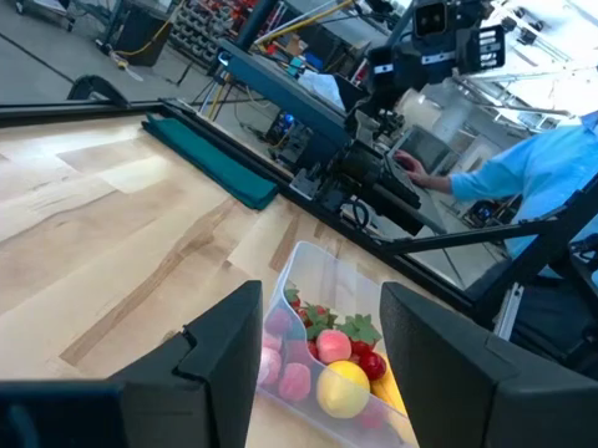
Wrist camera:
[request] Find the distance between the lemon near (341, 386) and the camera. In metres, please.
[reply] The lemon near (341, 386) sits about 0.302 metres away.
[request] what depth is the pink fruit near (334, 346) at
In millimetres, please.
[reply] It's roughly 343 millimetres from the lens.
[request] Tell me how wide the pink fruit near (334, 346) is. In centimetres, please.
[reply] 2.8 centimetres, roughly.
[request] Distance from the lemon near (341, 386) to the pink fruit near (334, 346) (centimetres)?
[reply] It comes to 4.5 centimetres.
